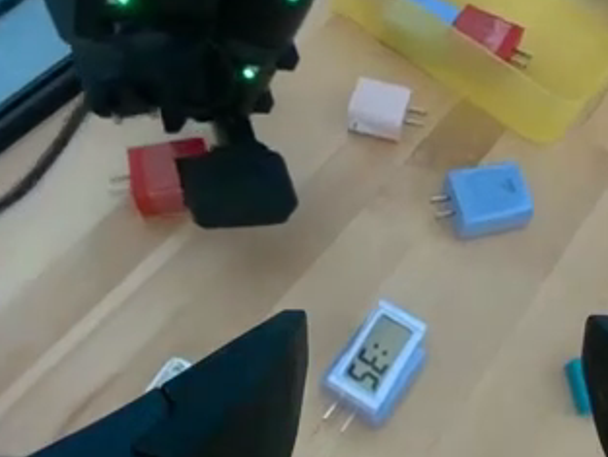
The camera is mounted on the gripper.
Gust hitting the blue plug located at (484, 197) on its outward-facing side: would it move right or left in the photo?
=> left
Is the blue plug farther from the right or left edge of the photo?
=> left
